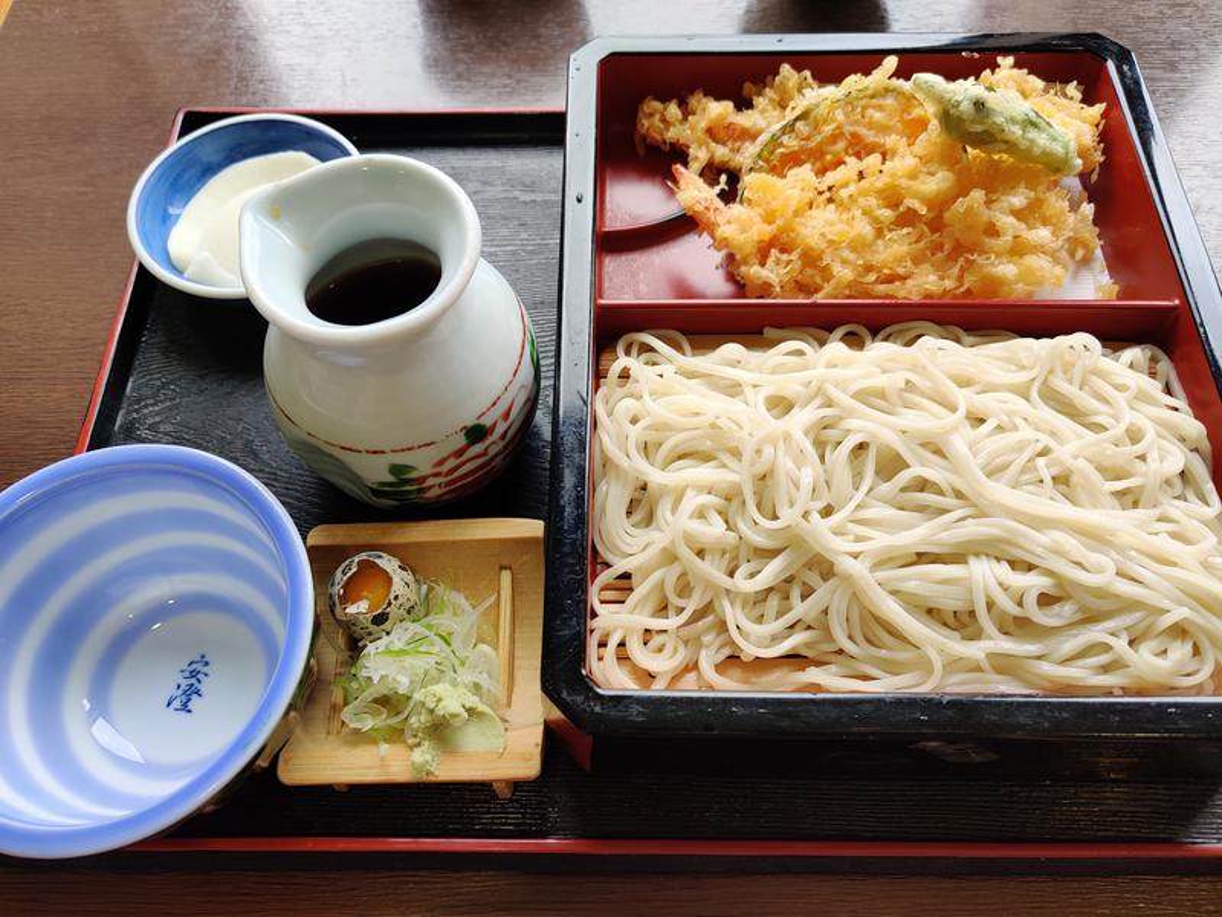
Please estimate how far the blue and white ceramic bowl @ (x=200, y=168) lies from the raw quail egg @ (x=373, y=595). 0.219 metres.
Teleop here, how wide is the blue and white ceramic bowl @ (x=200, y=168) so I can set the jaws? 0.084 metres.
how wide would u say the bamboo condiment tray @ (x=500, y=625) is 0.090 metres.
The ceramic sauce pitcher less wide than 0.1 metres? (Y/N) Y.
